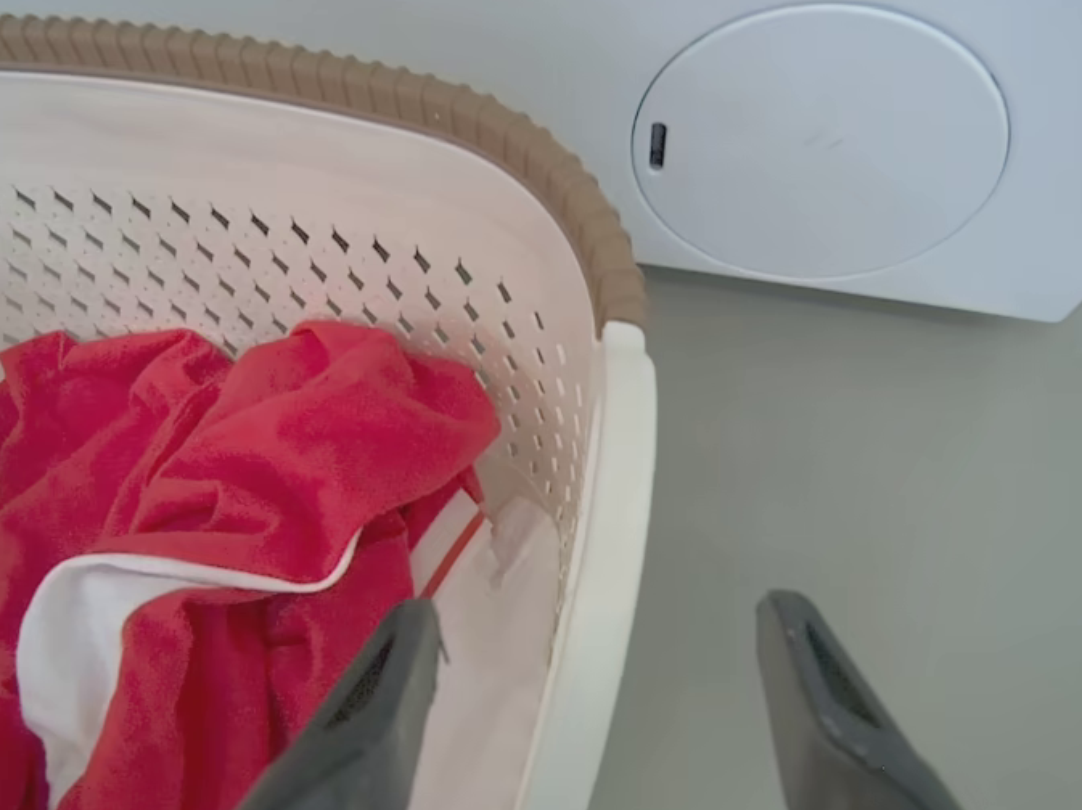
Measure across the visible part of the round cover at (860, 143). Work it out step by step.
Actual span ~ 10.5 cm
Edge pixels: (631, 143), (1010, 143)
Span in pixels = 1010 - 631 = 379 px
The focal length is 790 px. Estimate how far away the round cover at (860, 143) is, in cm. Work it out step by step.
Depth = focal length * actual span / span in pixels = 790 * 10.5 / 379 = 21.9 cm
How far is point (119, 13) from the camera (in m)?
0.220
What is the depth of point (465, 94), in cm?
16.7
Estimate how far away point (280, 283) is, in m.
0.243
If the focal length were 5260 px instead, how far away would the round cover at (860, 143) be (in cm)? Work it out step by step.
Depth = focal length * actual span / span in pixels = 5260 * 10.5 / 379 = 145.7 cm
